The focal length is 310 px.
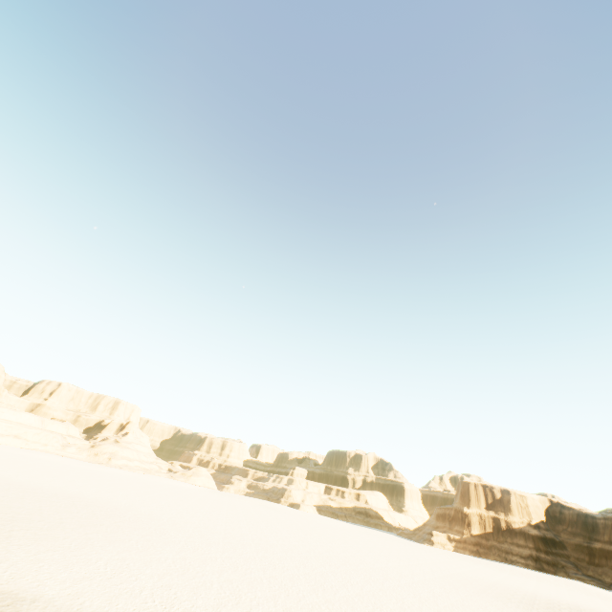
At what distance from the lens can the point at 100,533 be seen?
60.5 ft

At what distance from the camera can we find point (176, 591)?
12516 millimetres

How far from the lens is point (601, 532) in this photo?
62.8 meters

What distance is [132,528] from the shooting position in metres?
21.5

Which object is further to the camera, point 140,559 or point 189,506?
point 189,506

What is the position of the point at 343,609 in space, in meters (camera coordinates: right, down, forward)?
(1.85, 14.89, 15.01)

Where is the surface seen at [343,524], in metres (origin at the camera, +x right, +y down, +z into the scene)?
(8.94, 51.72, 72.44)

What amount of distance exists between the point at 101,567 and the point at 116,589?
2.57 m

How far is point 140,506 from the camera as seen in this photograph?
31828 mm

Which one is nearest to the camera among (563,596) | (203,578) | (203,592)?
(203,592)

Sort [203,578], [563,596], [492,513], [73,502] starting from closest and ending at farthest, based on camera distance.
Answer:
[203,578] < [73,502] < [563,596] < [492,513]

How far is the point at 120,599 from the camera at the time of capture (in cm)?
1076

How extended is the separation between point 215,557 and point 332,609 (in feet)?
27.3

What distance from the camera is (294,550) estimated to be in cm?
2741

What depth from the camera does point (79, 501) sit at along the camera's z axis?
2680cm

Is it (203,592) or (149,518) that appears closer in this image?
(203,592)

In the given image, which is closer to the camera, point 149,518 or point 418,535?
point 149,518

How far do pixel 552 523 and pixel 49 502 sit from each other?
9374 cm

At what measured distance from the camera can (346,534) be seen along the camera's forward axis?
5428cm

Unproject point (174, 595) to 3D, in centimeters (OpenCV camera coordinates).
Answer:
(-520, 1144, 1210)

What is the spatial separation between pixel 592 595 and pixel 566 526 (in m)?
25.8

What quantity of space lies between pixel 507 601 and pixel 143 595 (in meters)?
32.3

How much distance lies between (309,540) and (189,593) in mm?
28037
